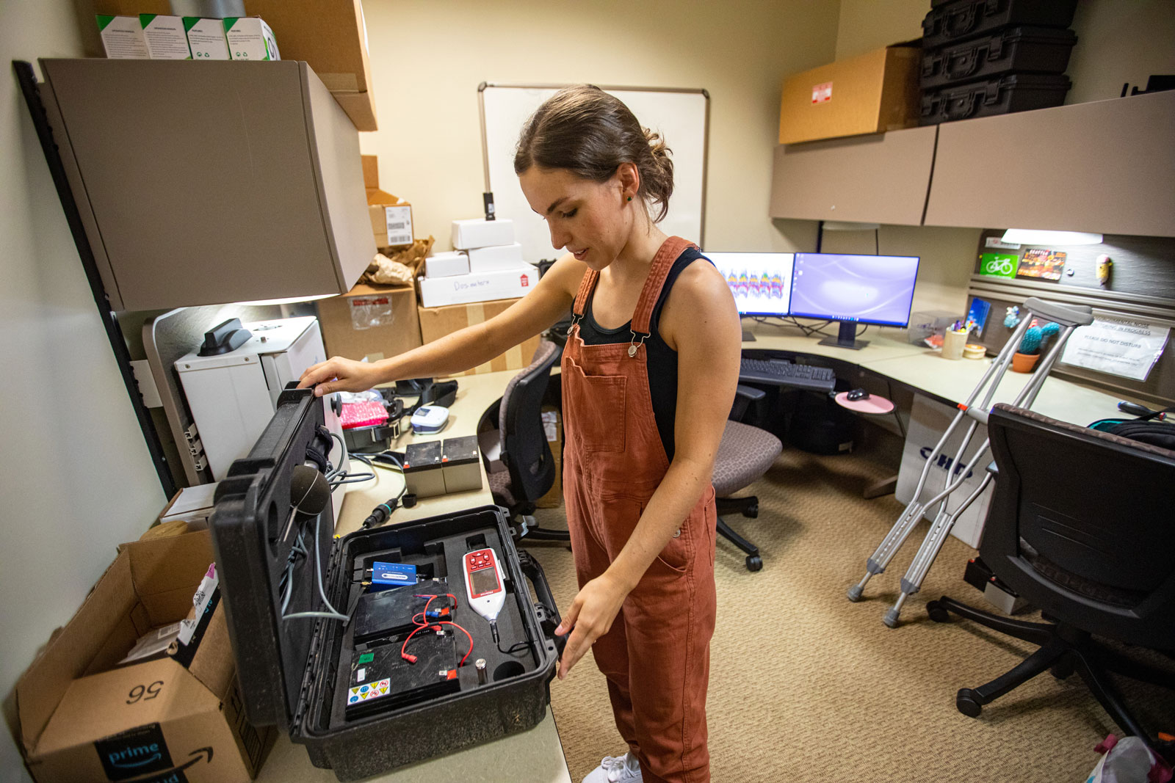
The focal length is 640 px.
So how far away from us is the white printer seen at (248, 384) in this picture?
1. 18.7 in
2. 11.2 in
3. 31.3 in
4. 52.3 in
4.
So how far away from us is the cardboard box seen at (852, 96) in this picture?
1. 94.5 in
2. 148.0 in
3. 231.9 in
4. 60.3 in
1.
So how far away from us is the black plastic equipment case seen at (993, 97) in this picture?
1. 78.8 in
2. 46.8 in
1.
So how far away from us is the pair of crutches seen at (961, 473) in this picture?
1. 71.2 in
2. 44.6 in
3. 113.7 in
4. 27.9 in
1.
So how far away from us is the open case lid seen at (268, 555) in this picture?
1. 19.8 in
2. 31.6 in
2.
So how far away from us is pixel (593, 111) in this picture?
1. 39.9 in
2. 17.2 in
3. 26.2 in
1.
